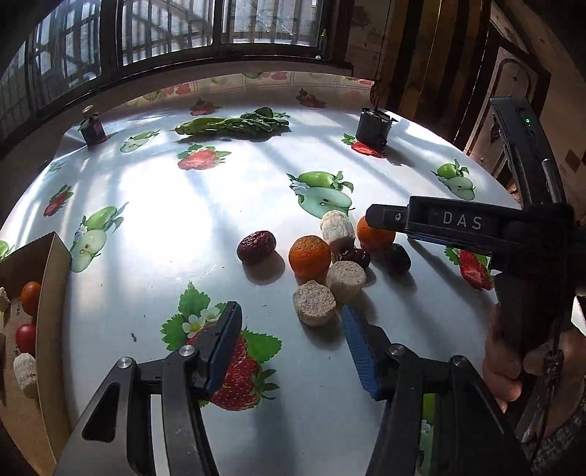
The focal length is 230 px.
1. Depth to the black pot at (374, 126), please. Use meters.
0.324
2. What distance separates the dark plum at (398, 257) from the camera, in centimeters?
16.8
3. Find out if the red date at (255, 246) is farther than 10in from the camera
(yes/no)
No.
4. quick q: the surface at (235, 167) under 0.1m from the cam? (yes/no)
No.
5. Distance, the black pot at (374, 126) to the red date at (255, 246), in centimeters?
30.7
